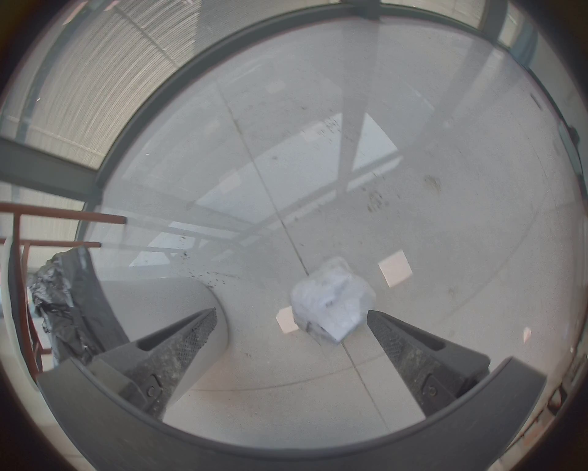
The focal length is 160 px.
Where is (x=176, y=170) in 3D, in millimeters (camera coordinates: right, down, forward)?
(-301, -173, 343)

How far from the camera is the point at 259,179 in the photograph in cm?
27.9

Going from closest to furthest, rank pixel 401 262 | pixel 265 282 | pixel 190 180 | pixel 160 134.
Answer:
pixel 401 262
pixel 265 282
pixel 190 180
pixel 160 134

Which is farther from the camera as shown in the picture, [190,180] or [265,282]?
[190,180]

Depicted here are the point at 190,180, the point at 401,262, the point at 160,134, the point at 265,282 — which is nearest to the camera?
the point at 401,262

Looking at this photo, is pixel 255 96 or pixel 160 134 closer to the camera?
pixel 255 96

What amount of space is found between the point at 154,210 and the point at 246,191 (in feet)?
0.958

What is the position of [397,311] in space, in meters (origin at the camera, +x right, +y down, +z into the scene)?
(0.161, 0.113, 0.198)

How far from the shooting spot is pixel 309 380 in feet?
0.720

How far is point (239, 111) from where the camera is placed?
31.4 cm

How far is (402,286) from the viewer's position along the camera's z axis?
201 millimetres

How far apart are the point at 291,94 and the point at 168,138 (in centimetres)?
39.7

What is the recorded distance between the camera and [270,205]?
268 millimetres

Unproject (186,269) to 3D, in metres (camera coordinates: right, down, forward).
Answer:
(-0.222, 0.070, 0.299)

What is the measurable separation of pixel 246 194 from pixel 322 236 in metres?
0.156

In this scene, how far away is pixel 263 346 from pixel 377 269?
0.231 m

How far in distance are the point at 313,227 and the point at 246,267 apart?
13.5 centimetres

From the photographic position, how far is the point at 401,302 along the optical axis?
19.8 cm

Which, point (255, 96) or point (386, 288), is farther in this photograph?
point (255, 96)

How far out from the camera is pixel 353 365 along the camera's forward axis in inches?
8.03

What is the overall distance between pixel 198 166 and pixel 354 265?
0.388 metres

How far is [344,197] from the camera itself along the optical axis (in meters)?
0.238

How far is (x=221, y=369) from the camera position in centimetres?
25.8
